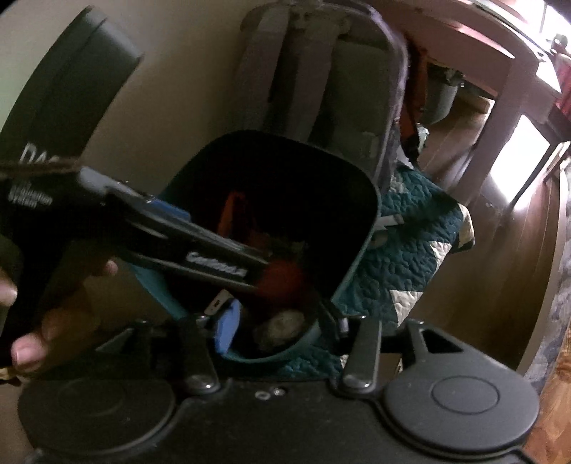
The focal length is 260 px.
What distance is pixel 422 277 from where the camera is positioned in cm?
47.8

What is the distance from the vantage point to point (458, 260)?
0.84 m

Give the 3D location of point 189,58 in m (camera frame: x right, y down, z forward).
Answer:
(-0.156, -0.334, 0.384)

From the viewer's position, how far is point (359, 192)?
26.3 cm

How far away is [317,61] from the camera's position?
314 mm

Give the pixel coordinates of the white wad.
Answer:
(282,327)

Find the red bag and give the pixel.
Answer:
(282,275)

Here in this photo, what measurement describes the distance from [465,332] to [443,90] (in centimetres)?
83.4

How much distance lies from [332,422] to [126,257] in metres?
0.09

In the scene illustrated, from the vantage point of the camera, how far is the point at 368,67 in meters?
0.29

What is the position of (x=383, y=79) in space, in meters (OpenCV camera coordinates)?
(0.147, -0.225, 0.299)

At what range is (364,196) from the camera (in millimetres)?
254

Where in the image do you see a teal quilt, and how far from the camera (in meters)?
[403, 257], 0.499 meters

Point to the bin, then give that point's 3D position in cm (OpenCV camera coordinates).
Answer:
[368,228], at (8.4, -1.3, 23.8)

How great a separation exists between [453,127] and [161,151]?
4.595ft

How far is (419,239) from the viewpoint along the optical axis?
509 mm

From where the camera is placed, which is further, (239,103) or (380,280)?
(380,280)

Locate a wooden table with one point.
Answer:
[514, 64]

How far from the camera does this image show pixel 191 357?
6.8 centimetres

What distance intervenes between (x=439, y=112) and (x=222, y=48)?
31.67 inches

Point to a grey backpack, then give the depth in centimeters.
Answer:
(321, 71), 31.9 centimeters

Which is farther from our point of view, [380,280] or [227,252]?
[380,280]

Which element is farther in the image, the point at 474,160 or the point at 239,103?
the point at 474,160
